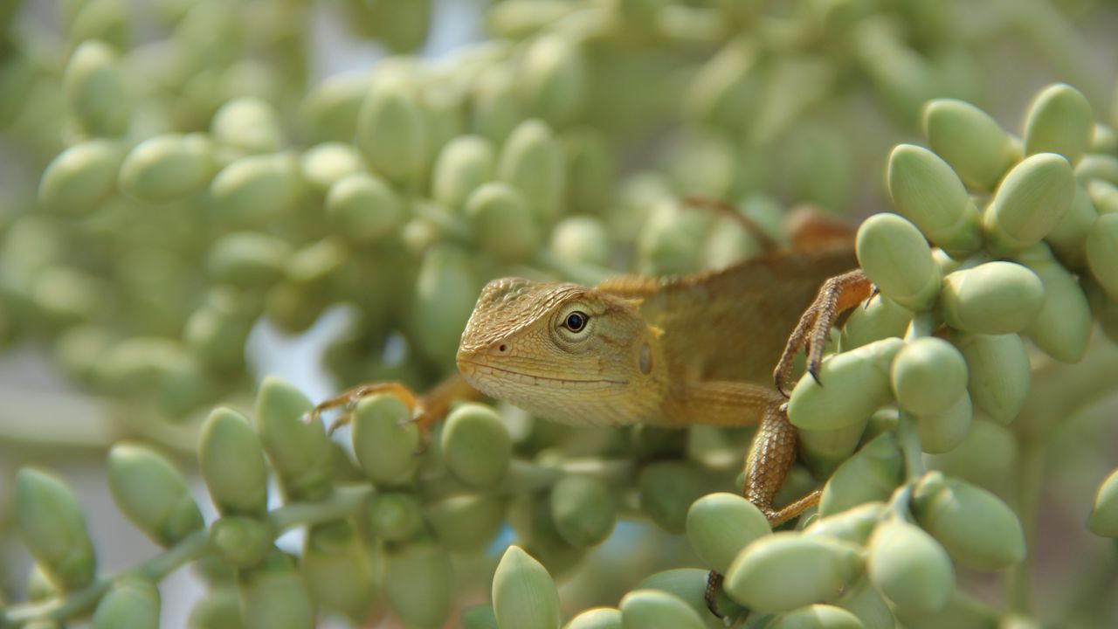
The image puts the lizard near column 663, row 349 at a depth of 220 millimeters.
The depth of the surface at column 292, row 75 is 273 millimeters.
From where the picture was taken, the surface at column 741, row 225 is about 228 millimeters away.
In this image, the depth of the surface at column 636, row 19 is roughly 232 millimeters.
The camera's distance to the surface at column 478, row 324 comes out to 203 millimeters.
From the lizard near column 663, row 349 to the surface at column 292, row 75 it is 91 millimeters.
